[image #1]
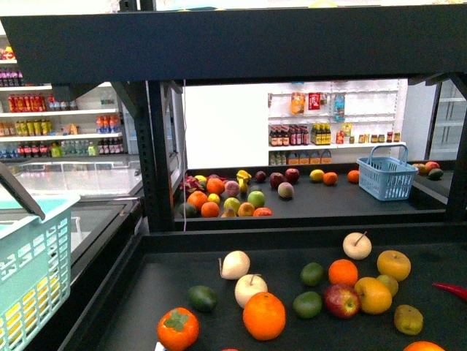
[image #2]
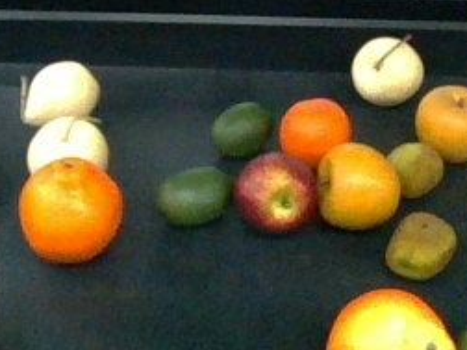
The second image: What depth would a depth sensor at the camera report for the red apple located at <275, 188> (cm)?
Approximately 71.7cm
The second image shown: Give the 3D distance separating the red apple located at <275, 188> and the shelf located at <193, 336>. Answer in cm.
Approximately 16.2cm
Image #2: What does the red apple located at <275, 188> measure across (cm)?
Approximately 8.0cm
